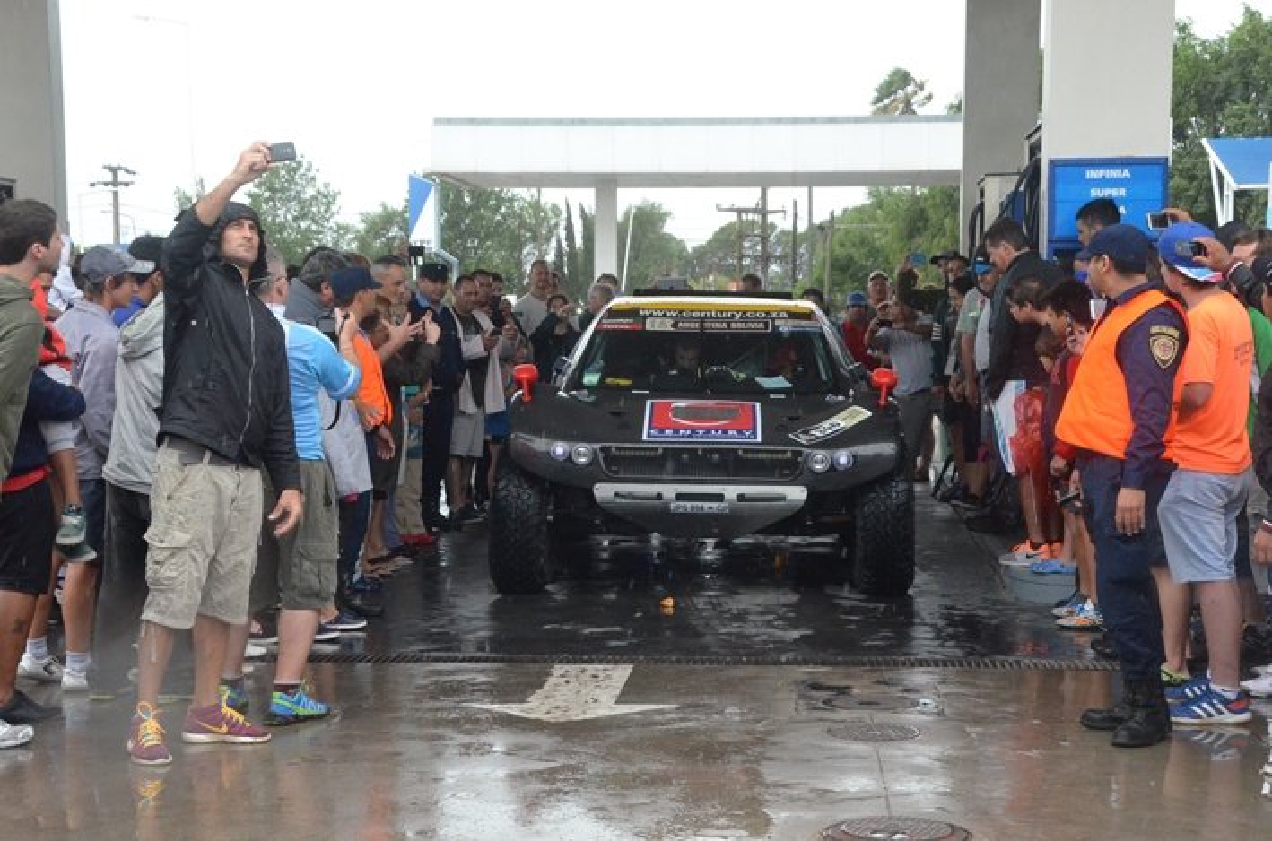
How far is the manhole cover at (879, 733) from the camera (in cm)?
528.5
